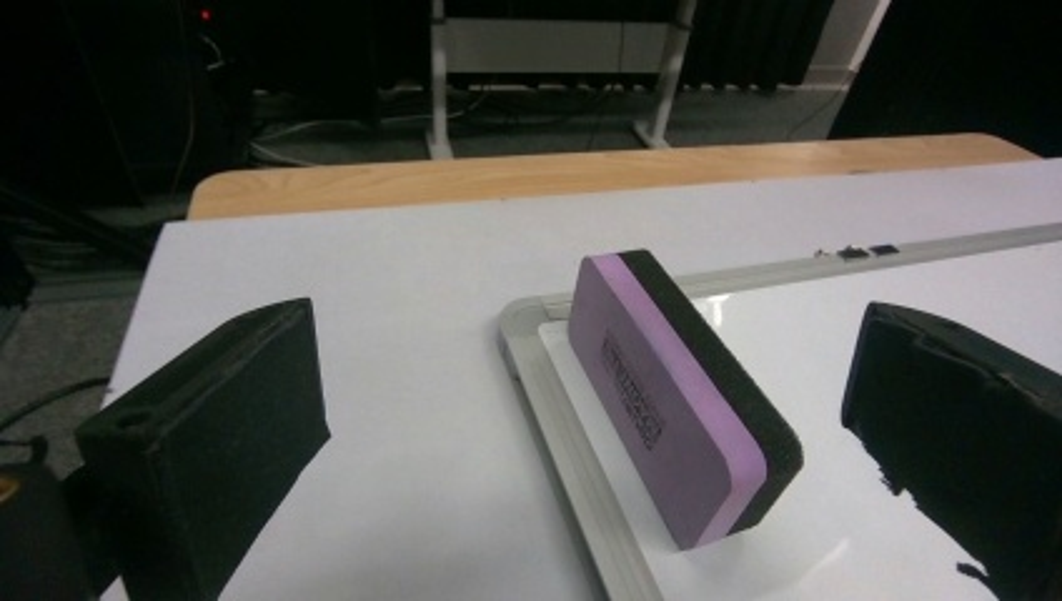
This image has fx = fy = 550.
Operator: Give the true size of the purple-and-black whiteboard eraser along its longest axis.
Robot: around 4.3 in
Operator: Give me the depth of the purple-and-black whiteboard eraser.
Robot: The purple-and-black whiteboard eraser sits about 6.4 in away.
